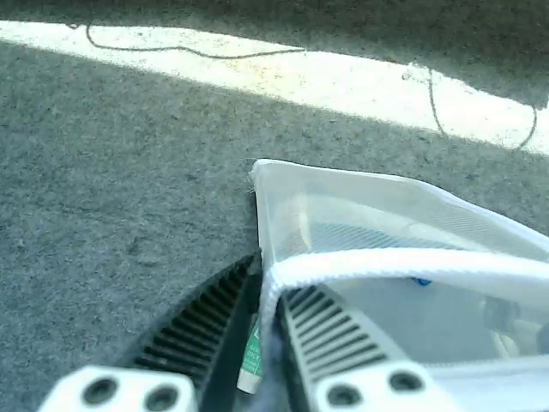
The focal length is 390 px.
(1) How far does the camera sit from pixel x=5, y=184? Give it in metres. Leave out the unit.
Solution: 0.307
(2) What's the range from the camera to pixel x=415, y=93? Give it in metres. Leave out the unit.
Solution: 0.349
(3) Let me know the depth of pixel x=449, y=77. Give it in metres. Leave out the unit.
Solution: 0.355
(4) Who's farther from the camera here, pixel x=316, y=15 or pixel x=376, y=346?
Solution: pixel x=316, y=15
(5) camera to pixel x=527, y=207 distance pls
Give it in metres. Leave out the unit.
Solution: 0.325
